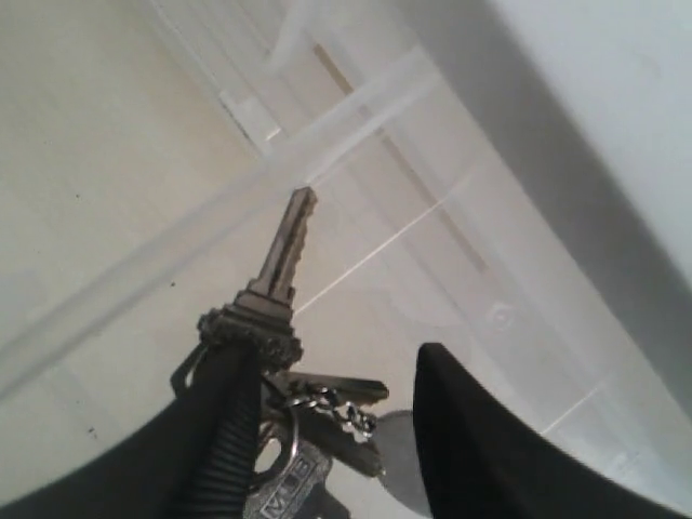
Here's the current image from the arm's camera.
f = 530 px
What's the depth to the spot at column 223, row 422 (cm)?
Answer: Around 8.7 centimetres
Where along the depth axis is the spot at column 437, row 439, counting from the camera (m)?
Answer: Around 0.097 metres
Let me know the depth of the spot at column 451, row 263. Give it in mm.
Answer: Around 306 millimetres
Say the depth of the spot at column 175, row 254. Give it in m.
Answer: Around 0.276 metres
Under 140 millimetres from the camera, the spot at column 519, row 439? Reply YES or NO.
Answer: YES
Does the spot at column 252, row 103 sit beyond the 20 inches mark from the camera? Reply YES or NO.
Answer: NO
